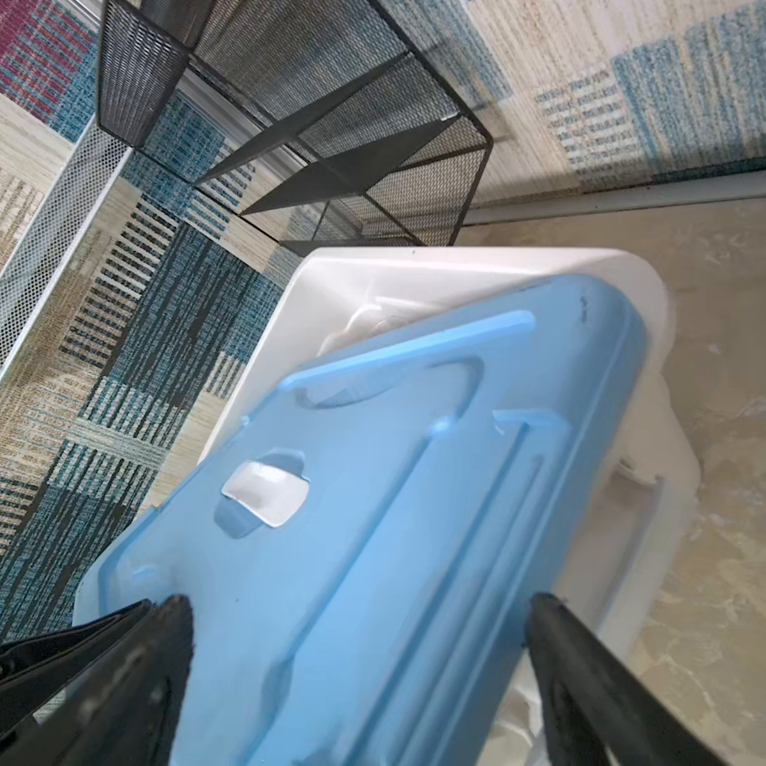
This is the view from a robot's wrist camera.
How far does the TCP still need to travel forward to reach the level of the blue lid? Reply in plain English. 81 millimetres along the approach axis.
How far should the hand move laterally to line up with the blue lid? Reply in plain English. Best guess: 34 millimetres to the right.
